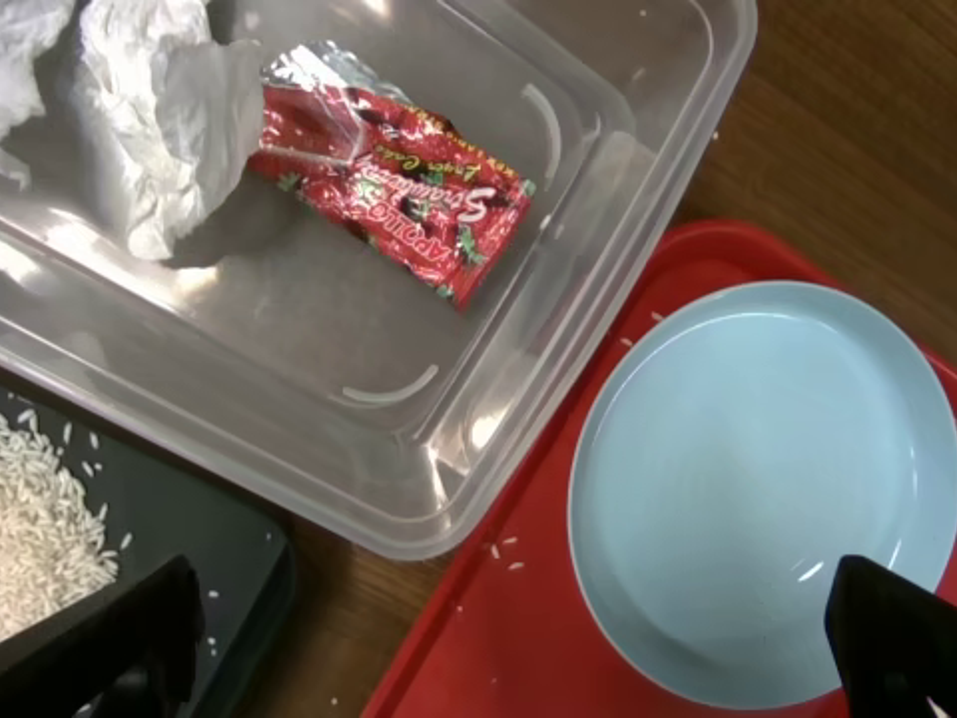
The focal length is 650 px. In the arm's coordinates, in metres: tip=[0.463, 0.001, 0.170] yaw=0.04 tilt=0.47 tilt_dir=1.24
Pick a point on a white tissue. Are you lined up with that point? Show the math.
White tissue: pixel (174, 88)
Spot straight below the gripper: (460, 481)
Error right in the image ≈ -0.090 m
Error up in the image ≈ 0.121 m
Image right, in the arm's axes = (cos(yaw), sin(yaw)) = (cos(0.04), sin(0.04)) = (0.999, 0.040)
Image up, in the arm's axes = (-sin(yaw), cos(yaw)) = (-0.040, 0.999)
Move = error right * image right + error up * image up = -0.090 * (0.999, 0.040) + 0.121 * (-0.040, 0.999) = (-0.095, 0.117) m
New position = tip + move = (0.463, 0.001) + (-0.095, 0.117) = (0.368, 0.118) m
Distance to move = sqrt((-0.095)^2 + 0.117^2) = 0.151 m
Lined up (within 0.02 m)? 0.151 >= 0.02, so no
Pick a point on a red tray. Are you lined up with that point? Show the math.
Red tray: pixel (507, 655)
Spot straight below the gripper: (460, 481)
Error right in the image ≈ 0.031 m
Error up in the image ≈ -0.097 m
Image right, in the arm's axes = (cos(yaw), sin(yaw)) = (cos(0.04), sin(0.04)) = (0.999, 0.040)
Image up, in the arm's axes = (-sin(yaw), cos(yaw)) = (-0.040, 0.999)
Move = error right * image right + error up * image up = 0.031 * (0.999, 0.040) + (-0.097) * (-0.040, 0.999) = (0.035, -0.096) m
New position = tip + move = (0.463, 0.001) + (0.035, -0.096) = (0.498, -0.095) m
Distance to move = sqrt(0.035^2 + (-0.096)^2) = 0.102 m
Lined up (within 0.02 m)? 0.102 >= 0.02, so no
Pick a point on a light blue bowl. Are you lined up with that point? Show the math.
Light blue bowl: pixel (768, 451)
Spot straight below the gripper: (460, 481)
Error right in the image ≈ 0.151 m
Error up in the image ≈ -0.010 m, after correcting for the viewing angle (in raw pixels, the point is above the landing spot)
Image right, in the arm's axes = (cos(yaw), sin(yaw)) = (cos(0.04), sin(0.04)) = (0.999, 0.040)
Image up, in the arm's axes = (-sin(yaw), cos(yaw)) = (-0.040, 0.999)
Move = error right * image right + error up * image up = 0.151 * (0.999, 0.040) + (-0.010) * (-0.040, 0.999) = (0.151, -0.004) m
New position = tip + move = (0.463, 0.001) + (0.151, -0.004) = (0.614, -0.003) m
Distance to move = sqrt(0.151^2 + (-0.004)^2) = 0.151 m
Lined up (within 0.02 m)? 0.151 >= 0.02, so no
